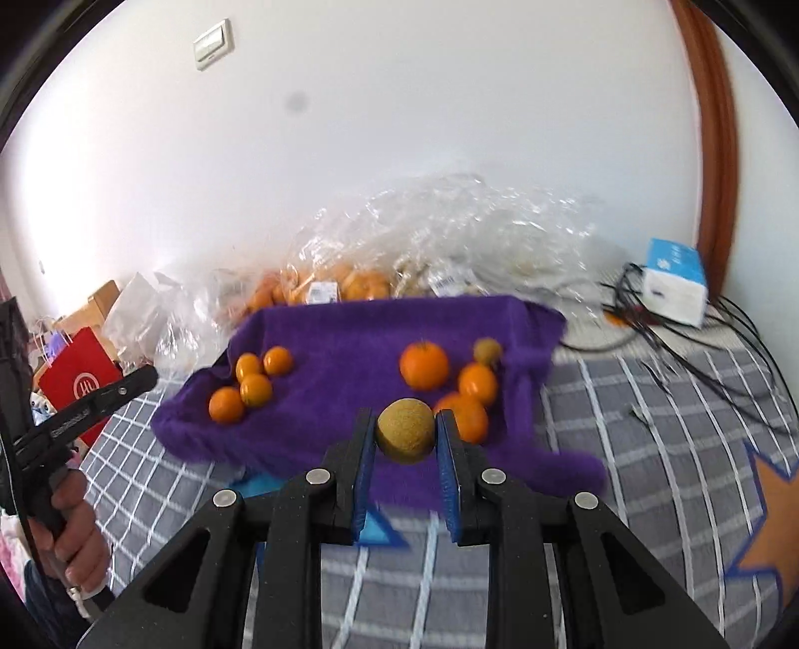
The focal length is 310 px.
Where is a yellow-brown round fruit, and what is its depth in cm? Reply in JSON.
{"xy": [406, 427], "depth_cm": 10.8}
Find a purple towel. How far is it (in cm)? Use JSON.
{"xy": [345, 348], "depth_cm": 33.8}
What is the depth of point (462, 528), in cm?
6.3
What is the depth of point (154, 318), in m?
0.495
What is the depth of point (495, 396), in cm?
23.2
